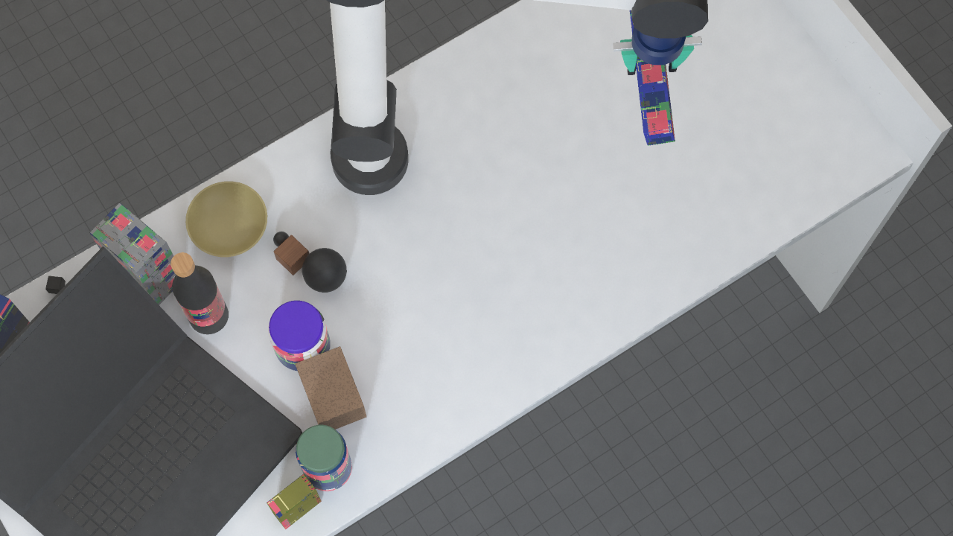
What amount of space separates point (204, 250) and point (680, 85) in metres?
0.788

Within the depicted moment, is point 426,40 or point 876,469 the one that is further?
point 426,40

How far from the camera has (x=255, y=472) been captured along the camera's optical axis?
7.353ft

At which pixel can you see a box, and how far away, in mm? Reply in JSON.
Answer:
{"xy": [294, 501], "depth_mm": 2151}

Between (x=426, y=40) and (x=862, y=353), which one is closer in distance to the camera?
(x=862, y=353)

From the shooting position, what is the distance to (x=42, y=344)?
214.7 centimetres

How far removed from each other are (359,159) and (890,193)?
0.888 meters

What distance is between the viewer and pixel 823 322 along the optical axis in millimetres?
3093

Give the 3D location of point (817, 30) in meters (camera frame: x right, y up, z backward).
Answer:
(0.541, 0.376, -2.469)

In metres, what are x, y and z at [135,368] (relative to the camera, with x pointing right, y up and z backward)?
(-0.496, -0.146, -2.266)

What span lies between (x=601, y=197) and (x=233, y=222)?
0.566 metres

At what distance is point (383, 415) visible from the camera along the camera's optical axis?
228.3cm

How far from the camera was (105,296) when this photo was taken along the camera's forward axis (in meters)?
2.191

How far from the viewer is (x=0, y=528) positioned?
2.948 m

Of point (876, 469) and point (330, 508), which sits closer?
point (330, 508)

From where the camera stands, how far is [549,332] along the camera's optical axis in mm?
2327

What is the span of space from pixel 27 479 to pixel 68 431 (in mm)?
87

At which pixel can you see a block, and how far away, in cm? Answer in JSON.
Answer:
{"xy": [291, 254], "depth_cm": 232.8}

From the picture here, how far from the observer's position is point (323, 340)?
2241 mm
